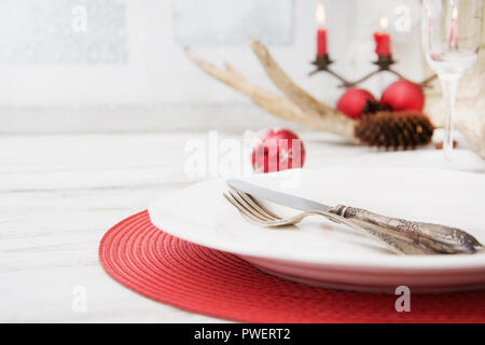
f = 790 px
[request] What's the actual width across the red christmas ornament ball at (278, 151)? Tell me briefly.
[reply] The red christmas ornament ball at (278, 151): about 6 cm.
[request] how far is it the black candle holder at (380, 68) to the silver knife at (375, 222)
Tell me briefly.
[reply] It comes to 61 cm.
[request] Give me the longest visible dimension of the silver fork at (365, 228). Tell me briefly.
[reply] That's around 19 cm.
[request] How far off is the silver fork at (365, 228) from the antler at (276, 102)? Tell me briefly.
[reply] Just about 57 cm.
